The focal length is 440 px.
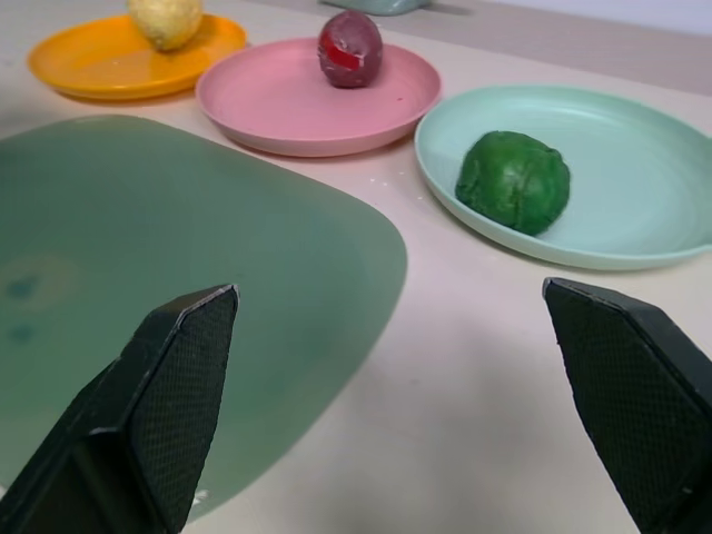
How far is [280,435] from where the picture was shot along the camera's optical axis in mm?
169

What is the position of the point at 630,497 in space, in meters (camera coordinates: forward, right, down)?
(0.071, 0.046, 0.038)

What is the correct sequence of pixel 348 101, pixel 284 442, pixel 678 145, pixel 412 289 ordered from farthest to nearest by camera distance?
pixel 348 101 → pixel 678 145 → pixel 412 289 → pixel 284 442

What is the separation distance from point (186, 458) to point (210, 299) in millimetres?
29

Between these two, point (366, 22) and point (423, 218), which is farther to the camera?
point (366, 22)

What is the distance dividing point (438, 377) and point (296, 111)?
251 mm

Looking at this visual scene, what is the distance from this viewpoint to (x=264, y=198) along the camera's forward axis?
0.275 m

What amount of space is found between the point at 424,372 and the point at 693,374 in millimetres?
132

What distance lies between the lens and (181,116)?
357mm

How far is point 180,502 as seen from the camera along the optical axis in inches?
2.70

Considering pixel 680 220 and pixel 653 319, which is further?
pixel 680 220

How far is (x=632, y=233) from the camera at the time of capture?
239mm

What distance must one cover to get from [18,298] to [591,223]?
12.07 inches

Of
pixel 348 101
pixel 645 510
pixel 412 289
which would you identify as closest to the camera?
pixel 645 510

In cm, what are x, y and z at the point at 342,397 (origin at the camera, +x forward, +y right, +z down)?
(18.0, -0.3, 5.4)

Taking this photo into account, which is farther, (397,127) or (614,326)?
(397,127)

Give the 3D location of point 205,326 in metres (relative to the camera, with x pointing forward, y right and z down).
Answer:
(0.082, -0.027, 0.011)

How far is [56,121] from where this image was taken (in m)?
0.353

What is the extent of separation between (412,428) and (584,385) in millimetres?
97

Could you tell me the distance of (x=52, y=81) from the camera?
14.65 inches

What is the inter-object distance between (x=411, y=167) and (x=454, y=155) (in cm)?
3.0

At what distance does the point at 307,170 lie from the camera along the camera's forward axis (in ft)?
0.976

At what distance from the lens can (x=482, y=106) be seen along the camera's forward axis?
0.333 metres
